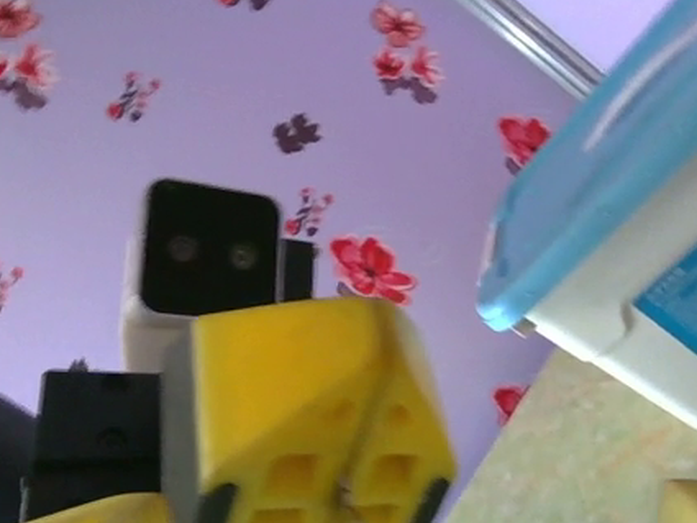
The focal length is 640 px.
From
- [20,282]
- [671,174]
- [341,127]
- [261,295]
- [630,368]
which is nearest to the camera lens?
[261,295]

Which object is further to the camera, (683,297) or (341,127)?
(341,127)

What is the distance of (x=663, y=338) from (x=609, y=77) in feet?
0.753

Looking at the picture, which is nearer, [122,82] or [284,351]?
[284,351]

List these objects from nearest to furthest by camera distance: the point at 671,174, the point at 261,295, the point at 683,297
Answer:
the point at 261,295
the point at 671,174
the point at 683,297

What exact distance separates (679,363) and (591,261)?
97mm

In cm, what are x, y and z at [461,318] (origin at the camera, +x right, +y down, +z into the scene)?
(14.3, 7.2, 79.5)

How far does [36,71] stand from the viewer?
2.493 feet

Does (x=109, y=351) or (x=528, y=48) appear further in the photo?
(x=528, y=48)

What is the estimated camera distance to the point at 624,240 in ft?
1.144

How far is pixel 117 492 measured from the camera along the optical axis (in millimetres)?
152

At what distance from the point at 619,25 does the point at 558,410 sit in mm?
465

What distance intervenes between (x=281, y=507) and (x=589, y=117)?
44.5 cm

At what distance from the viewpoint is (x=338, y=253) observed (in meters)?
0.785

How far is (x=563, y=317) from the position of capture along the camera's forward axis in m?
0.377

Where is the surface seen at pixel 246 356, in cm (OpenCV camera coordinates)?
(-1.7, 1.6, 11.1)

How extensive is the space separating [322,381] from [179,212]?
0.339 ft

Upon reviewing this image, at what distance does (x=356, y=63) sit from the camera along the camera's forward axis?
818 mm

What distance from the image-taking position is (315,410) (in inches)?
4.04

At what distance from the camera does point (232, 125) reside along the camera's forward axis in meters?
0.786

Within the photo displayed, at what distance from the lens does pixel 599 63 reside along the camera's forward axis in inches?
32.23

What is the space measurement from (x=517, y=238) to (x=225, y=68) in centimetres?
49.7

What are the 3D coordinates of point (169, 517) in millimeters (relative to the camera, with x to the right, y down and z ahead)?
(-31, 45, 114)
